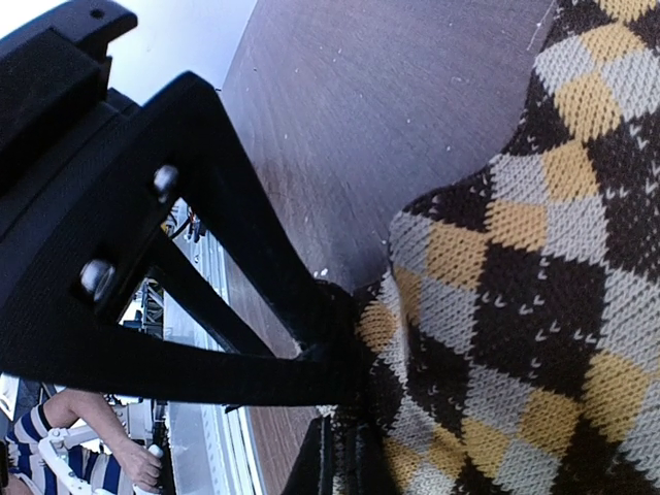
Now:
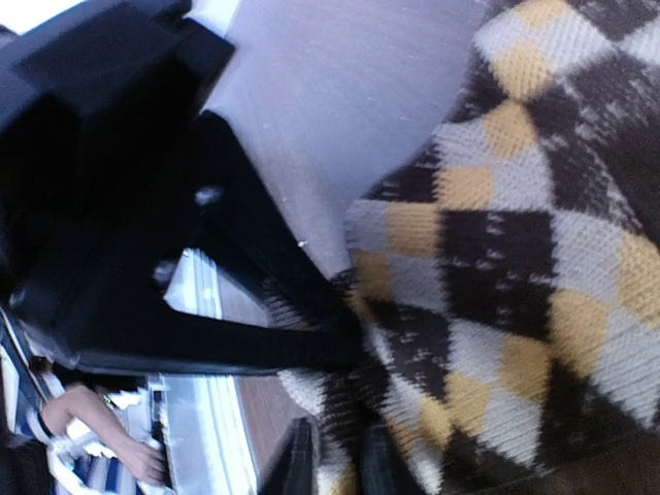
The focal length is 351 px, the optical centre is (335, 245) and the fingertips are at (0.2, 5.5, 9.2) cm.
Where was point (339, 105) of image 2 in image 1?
[372, 124]
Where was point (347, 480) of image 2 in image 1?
out of view
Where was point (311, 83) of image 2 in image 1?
[339, 95]
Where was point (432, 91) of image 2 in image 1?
[482, 121]
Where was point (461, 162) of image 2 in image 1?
[518, 198]
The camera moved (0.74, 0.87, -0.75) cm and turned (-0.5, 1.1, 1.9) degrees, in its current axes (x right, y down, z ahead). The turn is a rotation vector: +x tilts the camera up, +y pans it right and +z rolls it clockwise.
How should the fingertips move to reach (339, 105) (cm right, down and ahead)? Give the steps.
Same point in image 1: (372, 124)
Lens distortion: small
With the camera's turn undone = (372, 124) rotated by (0.5, -1.1, -1.9) degrees = (361, 120)
Disparity in x = 361 - 339 = 22 px
Pixels from centre = 361 - 335 = 26 px
Depth = (focal length × move right - pixels from centre × move ahead) / disparity = (351 × 0.74 - 26 × (-0.75)) / 22 = (259.74 - (-19.5)) / 22 = 279.24 / 22 = 12.7 cm
Right of the camera ≈ 0.2 cm
Down from the camera ≈ -5.4 cm
From the fingertips = (right, down, depth) - fingertips = (0.2, -5.4, 12.7) - (0.2, 5.5, 9.2) = (0.0, -10.9, 3.5) cm
Between the fingers? no
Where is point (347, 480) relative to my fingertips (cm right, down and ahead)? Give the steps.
Same point in image 1: out of view, so can't triangulate
Depth ≈ 7.5 cm
Right of the camera ≈ 0.3 cm
Down from the camera ≈ 6.0 cm
From the fingertips = (right, down, depth) - fingertips = (0.3, 6.0, 7.5) - (0.2, 5.5, 9.2) = (0.1, 0.5, -1.7) cm
Between the fingers? yes
